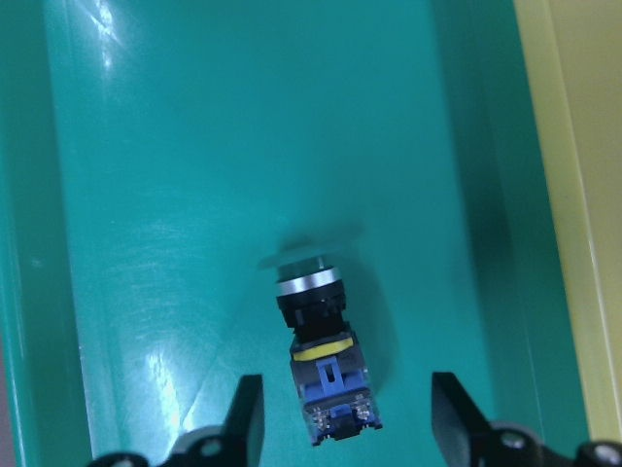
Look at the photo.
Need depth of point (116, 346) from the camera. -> 21.1 cm
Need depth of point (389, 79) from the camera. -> 21.3 cm
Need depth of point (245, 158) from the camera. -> 21.4 cm
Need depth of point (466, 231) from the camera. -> 21.0 cm
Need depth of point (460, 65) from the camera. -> 21.3 cm
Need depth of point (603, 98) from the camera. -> 20.9 cm
